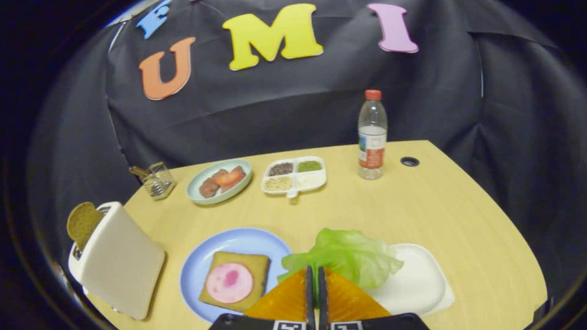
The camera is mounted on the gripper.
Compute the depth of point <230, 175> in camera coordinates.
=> 549 mm, roughly.
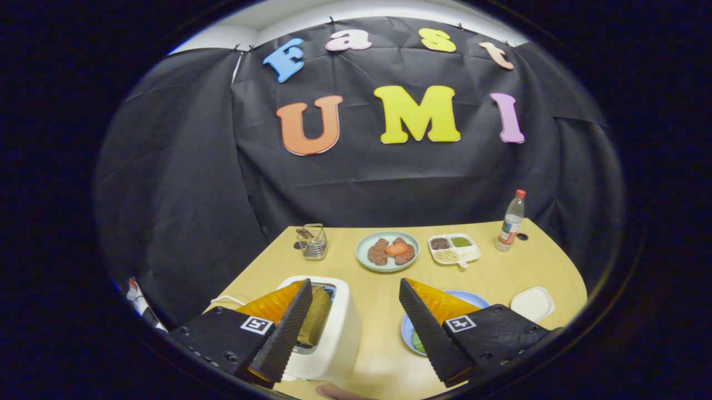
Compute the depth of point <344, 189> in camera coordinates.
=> 807 mm, roughly.
